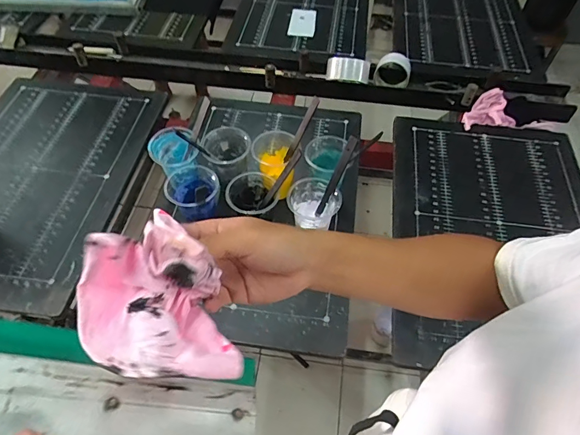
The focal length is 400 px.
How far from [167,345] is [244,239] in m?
0.099

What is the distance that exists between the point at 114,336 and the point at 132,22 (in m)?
1.131

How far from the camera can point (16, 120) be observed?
36.47 inches

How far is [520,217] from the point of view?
0.752 metres

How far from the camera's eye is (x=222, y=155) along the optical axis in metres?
0.773

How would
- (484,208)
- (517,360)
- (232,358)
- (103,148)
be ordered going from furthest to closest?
(103,148), (484,208), (517,360), (232,358)

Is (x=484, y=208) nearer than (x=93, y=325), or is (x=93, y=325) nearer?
(x=93, y=325)

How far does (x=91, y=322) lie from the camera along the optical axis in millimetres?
295

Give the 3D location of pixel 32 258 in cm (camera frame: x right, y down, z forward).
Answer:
(-46.2, 7.6, 71.8)

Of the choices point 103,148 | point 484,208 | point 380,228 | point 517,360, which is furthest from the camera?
point 380,228

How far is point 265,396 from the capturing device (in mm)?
1299

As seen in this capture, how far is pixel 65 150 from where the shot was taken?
0.869 m

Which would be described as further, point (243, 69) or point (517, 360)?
point (243, 69)

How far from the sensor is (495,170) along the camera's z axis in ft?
2.690

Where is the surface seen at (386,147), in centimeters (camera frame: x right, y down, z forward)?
(21.7, -15.6, 91.2)

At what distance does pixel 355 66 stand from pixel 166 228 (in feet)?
2.469

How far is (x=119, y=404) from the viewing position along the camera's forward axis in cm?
30.8

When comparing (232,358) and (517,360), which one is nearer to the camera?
(232,358)

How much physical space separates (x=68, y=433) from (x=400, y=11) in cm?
122.2

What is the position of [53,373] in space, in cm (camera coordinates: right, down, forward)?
(-18.1, 12.0, 30.1)

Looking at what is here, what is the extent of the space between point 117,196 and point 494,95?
0.809m

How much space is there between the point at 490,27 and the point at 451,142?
1.374 feet

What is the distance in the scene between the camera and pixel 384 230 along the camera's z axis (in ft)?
5.498
